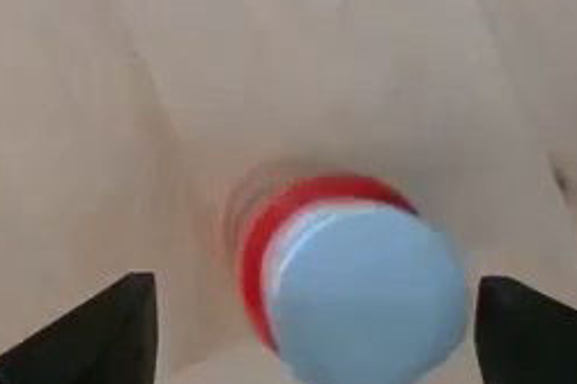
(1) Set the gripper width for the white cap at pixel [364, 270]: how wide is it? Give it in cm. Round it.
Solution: 3
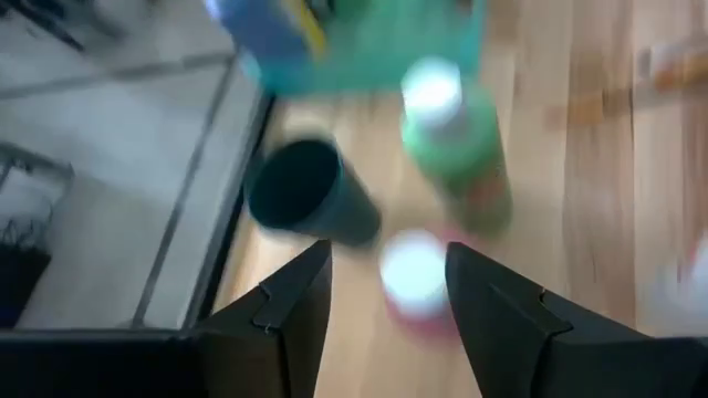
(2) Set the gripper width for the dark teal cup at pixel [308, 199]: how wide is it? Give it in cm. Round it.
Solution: 10
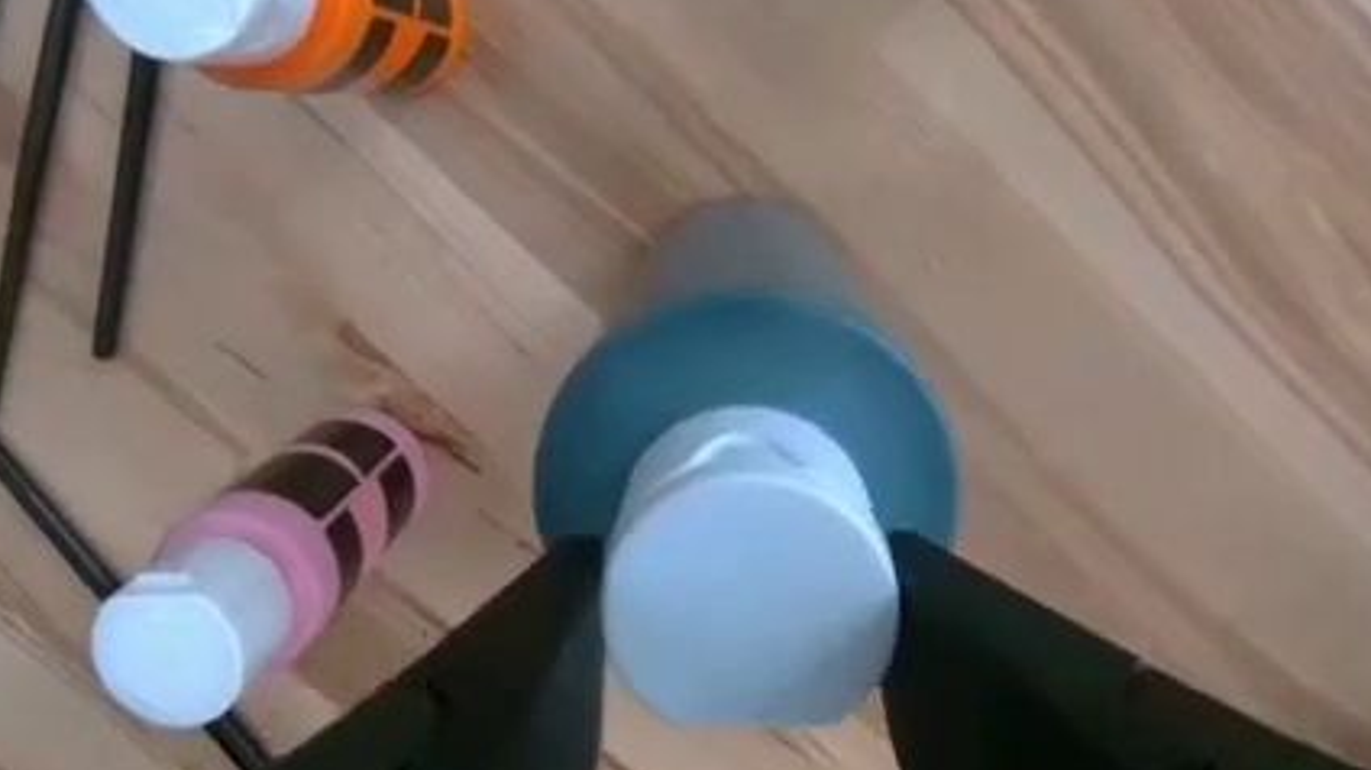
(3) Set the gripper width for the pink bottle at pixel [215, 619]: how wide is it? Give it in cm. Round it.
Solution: 3
